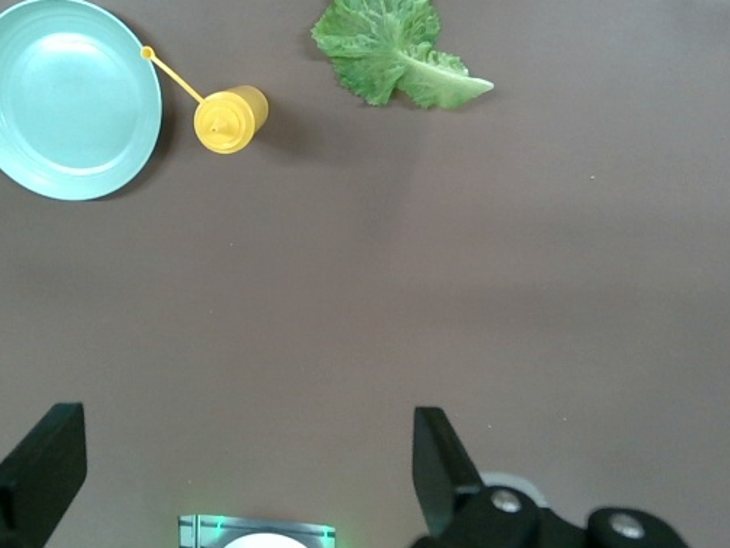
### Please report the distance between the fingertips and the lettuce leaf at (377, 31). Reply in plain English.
Straight-line range from the fingertips to the lettuce leaf at (377, 31): 44.2 cm.

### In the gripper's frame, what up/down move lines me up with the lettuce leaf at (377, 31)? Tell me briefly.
It's 19.0 cm up.

